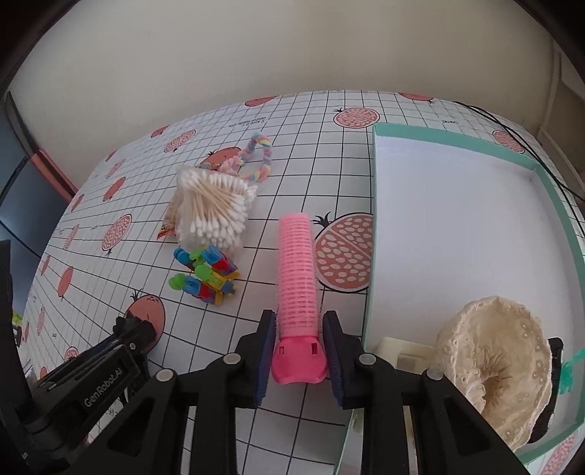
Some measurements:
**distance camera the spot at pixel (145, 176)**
316 millimeters

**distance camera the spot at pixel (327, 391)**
120 millimeters

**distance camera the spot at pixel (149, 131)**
514 millimeters

